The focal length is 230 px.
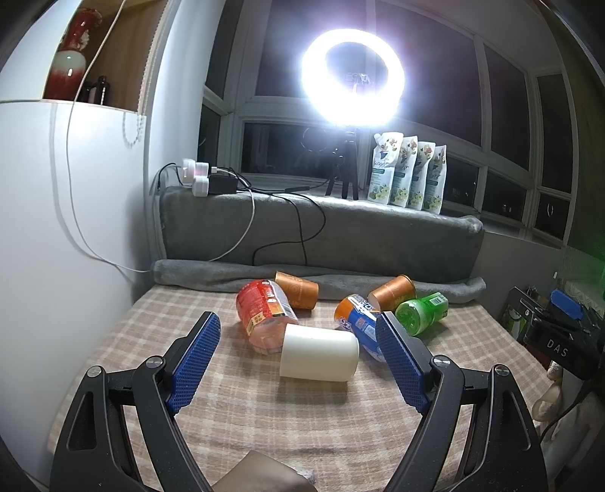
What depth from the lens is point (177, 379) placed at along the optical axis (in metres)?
0.066

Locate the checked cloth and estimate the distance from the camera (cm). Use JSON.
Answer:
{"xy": [264, 415], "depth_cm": 21.6}

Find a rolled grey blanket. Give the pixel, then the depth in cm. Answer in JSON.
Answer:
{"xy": [378, 279], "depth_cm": 47.3}

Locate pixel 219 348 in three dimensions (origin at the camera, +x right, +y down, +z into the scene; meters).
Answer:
(-0.117, 0.143, 0.312)

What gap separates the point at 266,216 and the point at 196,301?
8.64 inches

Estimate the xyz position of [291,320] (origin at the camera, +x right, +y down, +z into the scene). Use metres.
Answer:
(-0.008, 0.091, 0.302)

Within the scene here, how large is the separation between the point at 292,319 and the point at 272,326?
0.027 m

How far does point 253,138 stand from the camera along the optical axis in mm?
1114

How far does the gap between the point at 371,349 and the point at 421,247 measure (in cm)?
30.0

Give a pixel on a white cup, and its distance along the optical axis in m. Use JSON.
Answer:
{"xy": [319, 354], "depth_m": 0.254}

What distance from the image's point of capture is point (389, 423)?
8.08 inches

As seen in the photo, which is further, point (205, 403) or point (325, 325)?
point (325, 325)

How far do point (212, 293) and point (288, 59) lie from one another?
1206 mm

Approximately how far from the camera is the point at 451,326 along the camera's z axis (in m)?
0.389

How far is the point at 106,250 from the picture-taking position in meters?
0.333

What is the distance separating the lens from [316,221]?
1.535 ft

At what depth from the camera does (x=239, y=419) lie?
206 mm

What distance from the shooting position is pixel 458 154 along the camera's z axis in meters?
1.076

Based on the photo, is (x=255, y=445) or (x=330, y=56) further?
(x=330, y=56)

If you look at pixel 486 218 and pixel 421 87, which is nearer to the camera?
pixel 421 87
